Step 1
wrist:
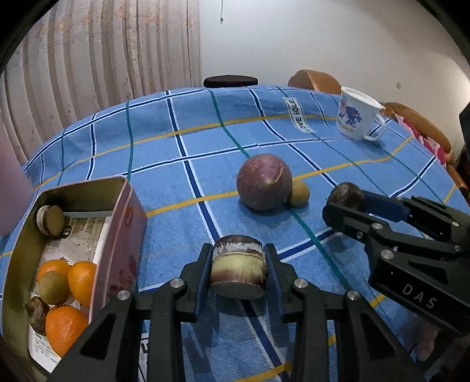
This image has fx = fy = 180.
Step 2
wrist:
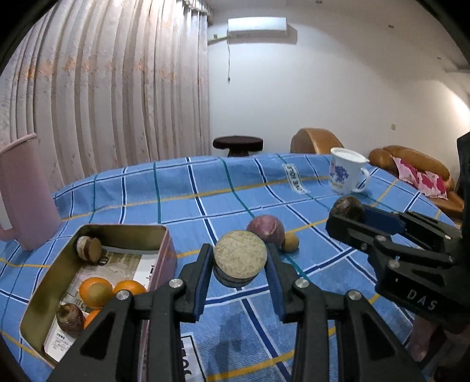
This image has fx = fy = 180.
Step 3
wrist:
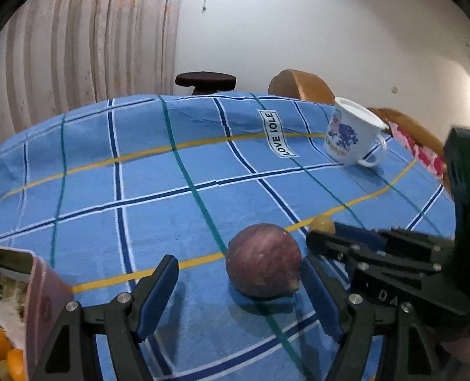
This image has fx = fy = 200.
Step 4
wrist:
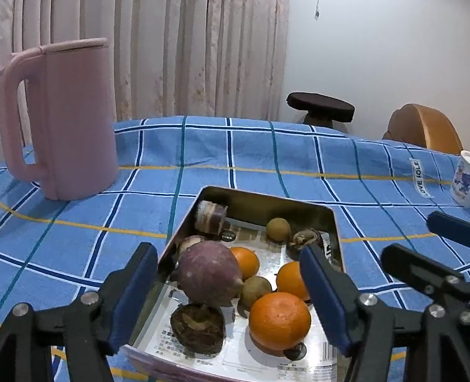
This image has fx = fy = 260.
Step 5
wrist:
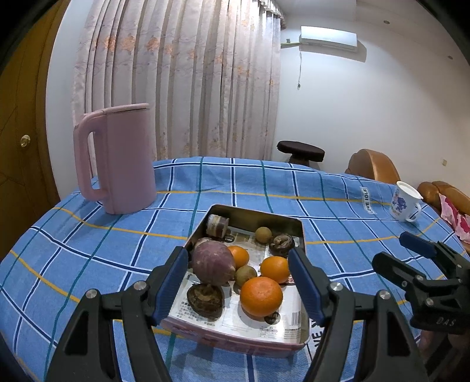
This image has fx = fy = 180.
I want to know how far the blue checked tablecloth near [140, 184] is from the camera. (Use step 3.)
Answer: 19.4 cm
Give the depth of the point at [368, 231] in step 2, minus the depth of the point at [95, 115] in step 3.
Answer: -10.8 cm
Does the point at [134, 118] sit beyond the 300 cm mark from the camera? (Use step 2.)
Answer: Nope
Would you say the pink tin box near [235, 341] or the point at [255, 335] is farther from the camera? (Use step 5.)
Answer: The point at [255, 335]
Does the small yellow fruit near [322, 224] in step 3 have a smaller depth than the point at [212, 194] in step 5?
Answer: Yep
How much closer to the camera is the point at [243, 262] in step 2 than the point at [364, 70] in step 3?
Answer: 174.5 cm
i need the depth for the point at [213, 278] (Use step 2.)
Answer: 19.0 cm
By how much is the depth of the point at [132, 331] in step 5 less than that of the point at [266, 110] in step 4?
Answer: 232.9 cm
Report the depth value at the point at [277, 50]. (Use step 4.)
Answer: 217.5 cm
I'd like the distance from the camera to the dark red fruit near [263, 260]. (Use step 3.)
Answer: 10.3 cm
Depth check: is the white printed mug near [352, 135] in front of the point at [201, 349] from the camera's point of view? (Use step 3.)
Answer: Nope
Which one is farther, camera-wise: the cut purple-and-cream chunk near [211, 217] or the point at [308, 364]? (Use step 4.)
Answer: The cut purple-and-cream chunk near [211, 217]
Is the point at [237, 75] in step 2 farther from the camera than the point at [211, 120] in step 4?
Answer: Yep
